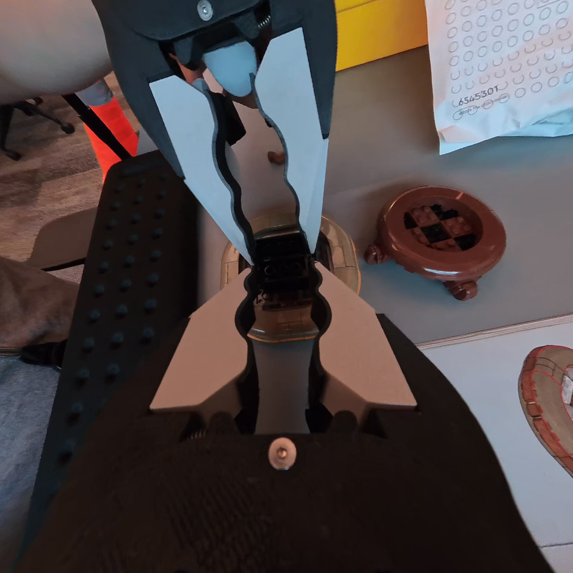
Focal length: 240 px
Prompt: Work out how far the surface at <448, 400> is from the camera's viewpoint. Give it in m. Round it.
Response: 0.06 m

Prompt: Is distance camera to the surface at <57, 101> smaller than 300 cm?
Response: Yes

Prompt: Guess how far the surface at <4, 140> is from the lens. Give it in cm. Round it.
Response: 163 cm

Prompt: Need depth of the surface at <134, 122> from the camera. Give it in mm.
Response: 1544 mm

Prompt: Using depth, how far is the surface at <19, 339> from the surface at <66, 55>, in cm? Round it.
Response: 24 cm

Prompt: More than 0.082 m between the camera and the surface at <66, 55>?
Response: Yes

